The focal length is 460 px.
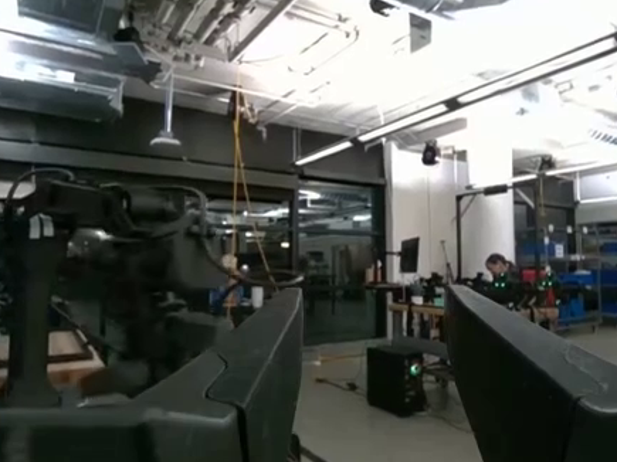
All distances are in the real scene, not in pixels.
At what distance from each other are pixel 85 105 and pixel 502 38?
3353mm

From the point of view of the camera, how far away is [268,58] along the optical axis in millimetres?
3874

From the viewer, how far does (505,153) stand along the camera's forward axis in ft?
16.254

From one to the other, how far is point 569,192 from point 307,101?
10.948 feet

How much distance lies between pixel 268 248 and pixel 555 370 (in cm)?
509.0

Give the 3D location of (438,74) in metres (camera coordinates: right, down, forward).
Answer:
(1.132, -1.354, 3.898)

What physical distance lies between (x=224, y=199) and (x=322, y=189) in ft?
3.890

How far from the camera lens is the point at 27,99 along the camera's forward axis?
3841 millimetres

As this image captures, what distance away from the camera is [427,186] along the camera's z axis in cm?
540.3

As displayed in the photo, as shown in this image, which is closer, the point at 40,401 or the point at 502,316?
the point at 502,316

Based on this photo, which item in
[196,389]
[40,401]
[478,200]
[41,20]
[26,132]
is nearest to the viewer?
[196,389]

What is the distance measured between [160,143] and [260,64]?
1.323 m

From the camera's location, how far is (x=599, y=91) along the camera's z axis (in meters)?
4.267

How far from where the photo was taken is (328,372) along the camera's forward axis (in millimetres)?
4782

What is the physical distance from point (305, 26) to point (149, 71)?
118.9 centimetres

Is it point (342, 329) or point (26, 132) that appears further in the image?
point (342, 329)

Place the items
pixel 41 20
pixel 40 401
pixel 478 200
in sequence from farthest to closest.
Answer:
pixel 478 200 > pixel 41 20 > pixel 40 401

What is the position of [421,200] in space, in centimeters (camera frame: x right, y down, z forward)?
(135.3, -36.3, 538.3)

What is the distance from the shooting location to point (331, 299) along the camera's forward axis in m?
5.429

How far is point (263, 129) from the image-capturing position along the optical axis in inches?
205.40

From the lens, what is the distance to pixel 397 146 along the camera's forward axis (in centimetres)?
542.7

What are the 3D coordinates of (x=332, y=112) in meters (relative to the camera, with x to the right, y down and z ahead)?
(0.265, -1.254, 4.868)

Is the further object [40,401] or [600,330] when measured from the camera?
[600,330]
